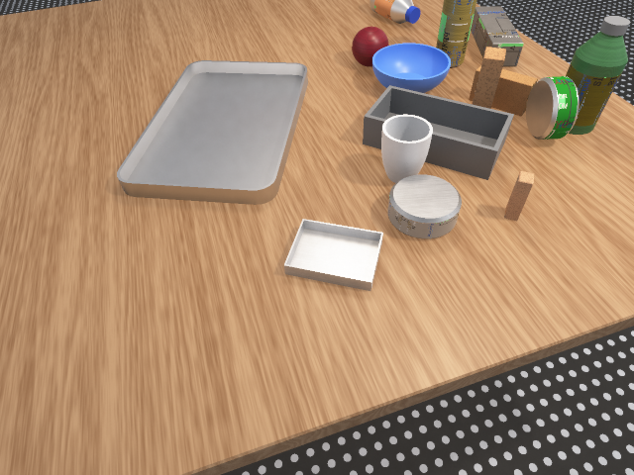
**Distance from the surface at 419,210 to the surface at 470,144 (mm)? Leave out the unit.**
133

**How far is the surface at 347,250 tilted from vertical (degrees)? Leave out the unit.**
90

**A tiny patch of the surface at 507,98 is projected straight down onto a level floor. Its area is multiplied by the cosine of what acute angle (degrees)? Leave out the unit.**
90

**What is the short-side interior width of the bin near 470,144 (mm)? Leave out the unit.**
81

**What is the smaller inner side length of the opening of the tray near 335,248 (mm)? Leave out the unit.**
70

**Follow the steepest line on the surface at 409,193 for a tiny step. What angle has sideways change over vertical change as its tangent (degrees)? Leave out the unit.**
90

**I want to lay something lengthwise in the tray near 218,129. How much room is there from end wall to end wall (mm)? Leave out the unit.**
332

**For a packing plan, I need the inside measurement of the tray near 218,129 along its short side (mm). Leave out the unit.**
211

